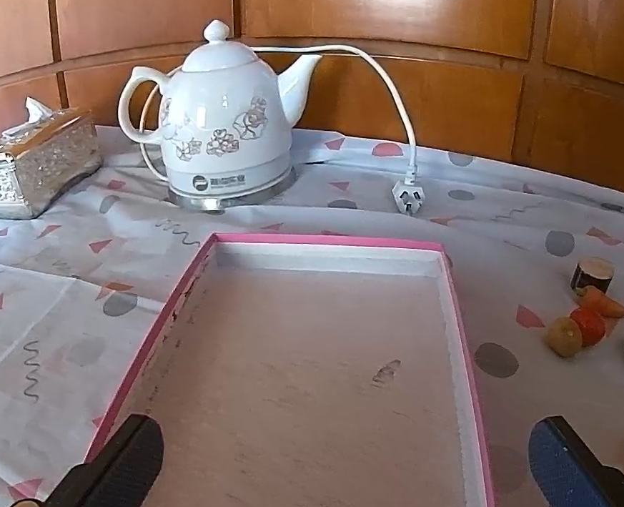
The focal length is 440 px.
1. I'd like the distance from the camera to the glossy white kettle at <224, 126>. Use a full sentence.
From the look of it, the glossy white kettle at <224, 126> is 42.3 centimetres from the camera.
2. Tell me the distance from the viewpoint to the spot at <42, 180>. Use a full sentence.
The distance between the lens and the spot at <42, 180> is 49.9 centimetres.
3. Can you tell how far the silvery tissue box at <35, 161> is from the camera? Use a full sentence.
In this image, the depth of the silvery tissue box at <35, 161> is roughly 48.1 centimetres.
